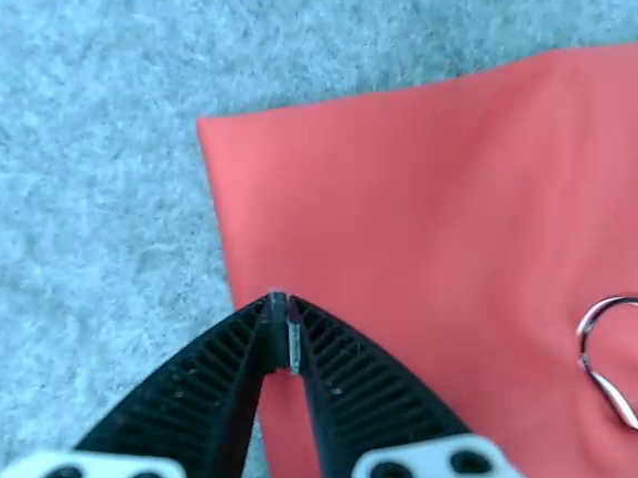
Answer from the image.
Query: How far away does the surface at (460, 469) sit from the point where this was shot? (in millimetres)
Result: Looks like 78 millimetres.
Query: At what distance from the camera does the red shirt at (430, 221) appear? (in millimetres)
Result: Depth: 164 millimetres.
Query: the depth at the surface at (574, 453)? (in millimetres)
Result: Depth: 174 millimetres.
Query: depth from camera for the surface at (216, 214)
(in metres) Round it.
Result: 0.15 metres, roughly.
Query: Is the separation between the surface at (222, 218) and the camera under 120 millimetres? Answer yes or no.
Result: no
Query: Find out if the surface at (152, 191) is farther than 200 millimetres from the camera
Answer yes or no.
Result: no
